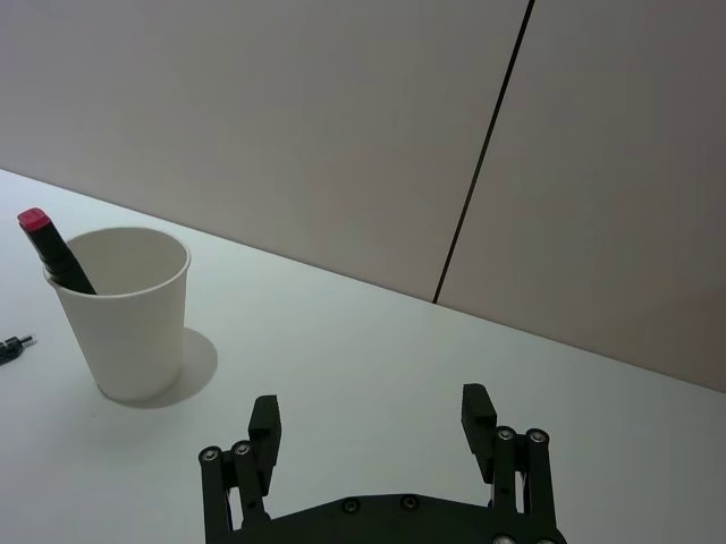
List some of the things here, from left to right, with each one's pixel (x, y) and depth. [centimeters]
black marker with red end: [60, 263]; 26.1 cm
white paper cup: [128, 334]; 29.2 cm

